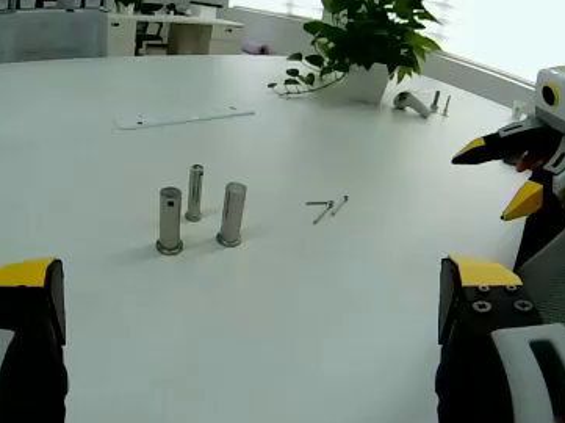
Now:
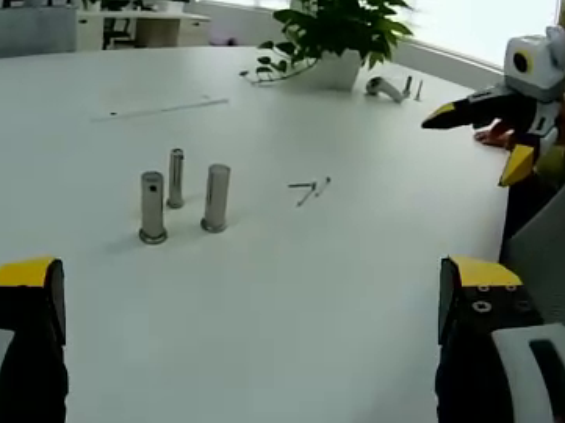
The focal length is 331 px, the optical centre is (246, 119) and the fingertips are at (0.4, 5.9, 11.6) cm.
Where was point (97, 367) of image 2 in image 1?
[107, 368]
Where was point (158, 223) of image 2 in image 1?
[175, 235]
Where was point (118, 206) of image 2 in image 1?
[135, 216]
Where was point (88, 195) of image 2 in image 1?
[108, 205]
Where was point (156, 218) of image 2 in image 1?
[172, 230]
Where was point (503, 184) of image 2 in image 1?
[511, 215]
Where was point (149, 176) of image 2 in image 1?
[167, 192]
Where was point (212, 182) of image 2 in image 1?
[228, 199]
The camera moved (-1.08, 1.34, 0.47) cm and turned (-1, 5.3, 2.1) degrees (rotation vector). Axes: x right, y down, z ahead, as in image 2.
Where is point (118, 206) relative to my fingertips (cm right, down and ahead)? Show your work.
Same point in image 1: (135, 216)
Lens distortion: too large to triangulate
Depth by eye ~ 31.4 cm
Right of the camera ~ -13.2 cm
Down from the camera ~ 8.9 cm
Offset = (right, down, depth) - fingertips = (-13.2, 8.9, 31.4) - (0.4, 5.9, 11.6) = (-13.6, 3.0, 19.8) cm
Between the fingers? no
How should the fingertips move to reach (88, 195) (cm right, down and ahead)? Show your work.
Same point in image 1: (108, 205)
Lens distortion: too large to triangulate
Depth by eye ~ 32.0 cm
Right of the camera ~ -17.0 cm
Down from the camera ~ 8.2 cm
Offset = (right, down, depth) - fingertips = (-17.0, 8.2, 32.0) - (0.4, 5.9, 11.6) = (-17.4, 2.3, 20.4) cm
Between the fingers? no
